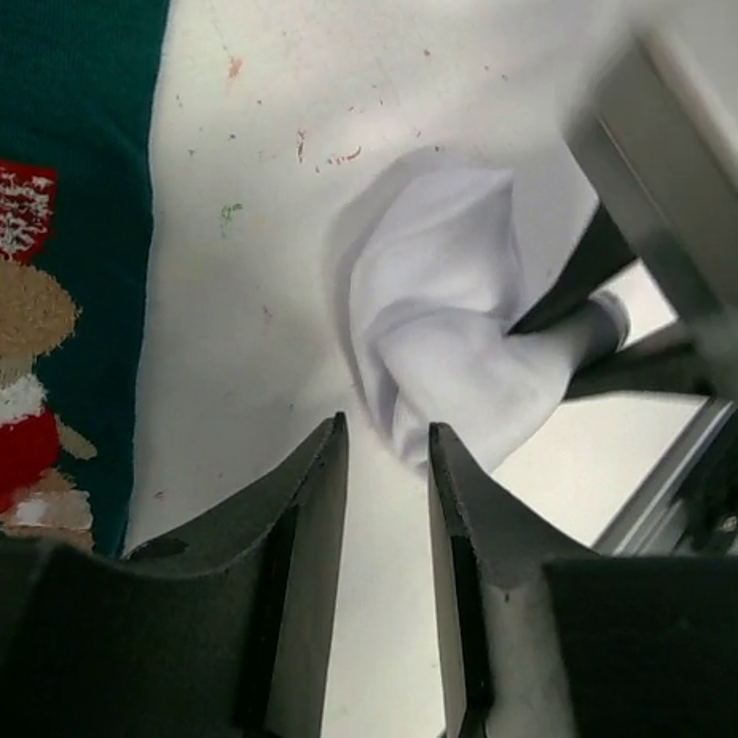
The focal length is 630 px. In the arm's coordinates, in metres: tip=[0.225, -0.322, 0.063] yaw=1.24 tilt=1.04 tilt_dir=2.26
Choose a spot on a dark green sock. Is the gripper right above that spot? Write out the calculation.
Dark green sock: pixel (29, 67)
Spot straight below the gripper: (278, 409)
Gap right in the image ≈ -0.067 m
Gap up in the image ≈ 0.078 m
Image right, in the arm's axes = (cos(yaw), sin(yaw)) = (cos(1.24), sin(1.24)) = (0.325, 0.946)
Image up, in the arm's axes = (-sin(yaw), cos(yaw)) = (-0.946, 0.325)
Move = gap right * image right + gap up * image up = -0.067 * (0.325, 0.946) + 0.078 * (-0.946, 0.325) = (-0.096, -0.038) m
Target = tip + move = (0.225, -0.322) + (-0.096, -0.038) = (0.129, -0.360) m
Length of the move = sqrt((-0.096)^2 + (-0.038)^2) = 0.103 m
Lined up (within 0.02 m)? 0.103 >= 0.02, so no
